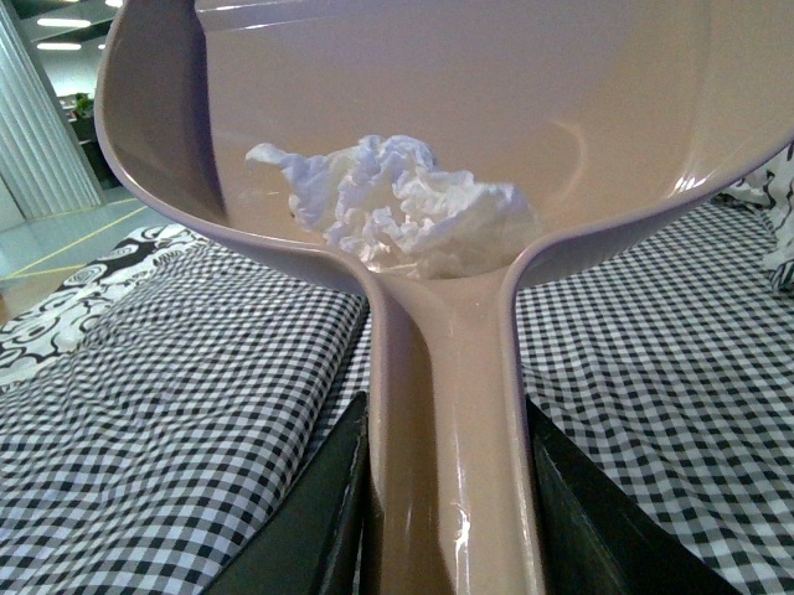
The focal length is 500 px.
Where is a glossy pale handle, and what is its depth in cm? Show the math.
Pixel: (455, 532)
Opposite edges: (370, 433), (524, 433)
Span in pixels = 524 − 370 = 154 px
Physical span ≈ 2.6 cm
Depth = focal length × physical span ÷ span in pixels = 500 × 2.6 ÷ 154 = 8.4 cm
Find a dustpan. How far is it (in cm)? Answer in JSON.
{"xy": [622, 110], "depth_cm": 17.7}
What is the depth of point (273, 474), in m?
0.500
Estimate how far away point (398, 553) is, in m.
0.077
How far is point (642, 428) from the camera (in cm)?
52.1
